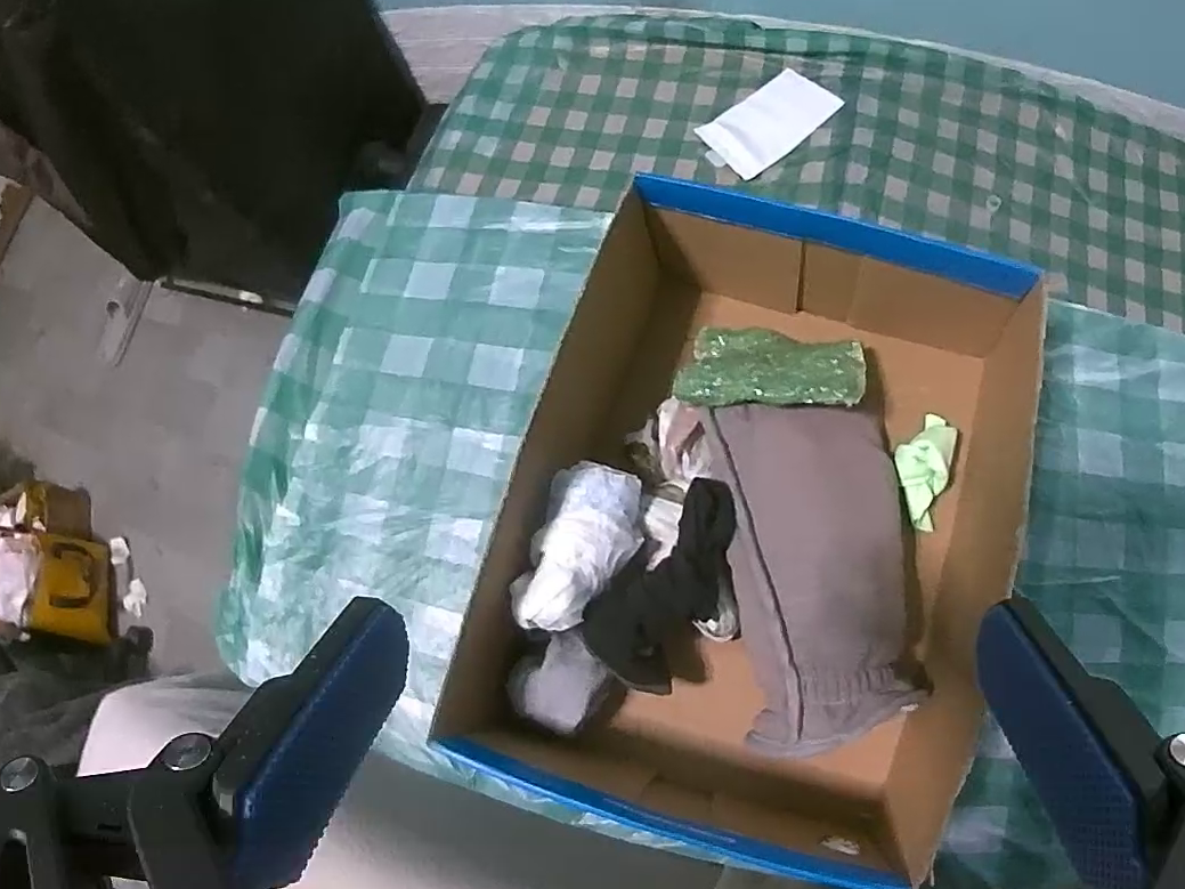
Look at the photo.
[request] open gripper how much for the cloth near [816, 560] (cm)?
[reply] ~8.6 cm
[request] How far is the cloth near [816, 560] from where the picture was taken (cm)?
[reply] ~33.6 cm
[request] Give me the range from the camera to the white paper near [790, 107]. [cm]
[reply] ~90.8 cm
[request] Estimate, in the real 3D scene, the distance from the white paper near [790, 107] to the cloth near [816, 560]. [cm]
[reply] ~75.6 cm
